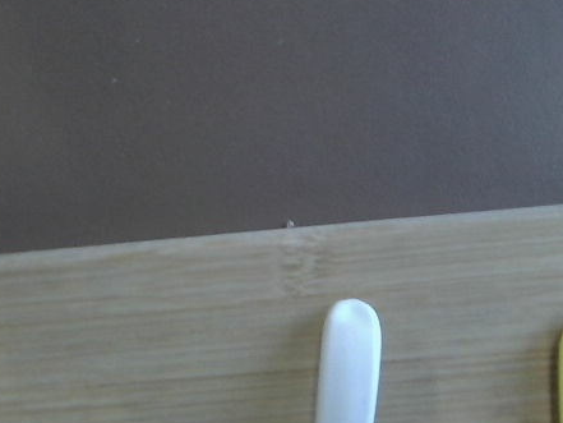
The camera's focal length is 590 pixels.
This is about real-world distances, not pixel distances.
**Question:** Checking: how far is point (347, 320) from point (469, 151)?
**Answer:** 7.0 cm

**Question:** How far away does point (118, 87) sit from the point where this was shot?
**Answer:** 19.3 cm

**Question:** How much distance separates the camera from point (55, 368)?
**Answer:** 18.2 cm

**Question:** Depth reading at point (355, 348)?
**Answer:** 17.5 cm

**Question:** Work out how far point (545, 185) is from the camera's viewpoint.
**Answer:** 19.7 cm

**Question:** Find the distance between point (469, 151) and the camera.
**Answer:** 19.6 cm

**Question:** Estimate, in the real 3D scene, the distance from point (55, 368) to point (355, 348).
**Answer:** 9.2 cm

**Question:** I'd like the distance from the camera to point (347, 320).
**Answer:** 17.6 cm

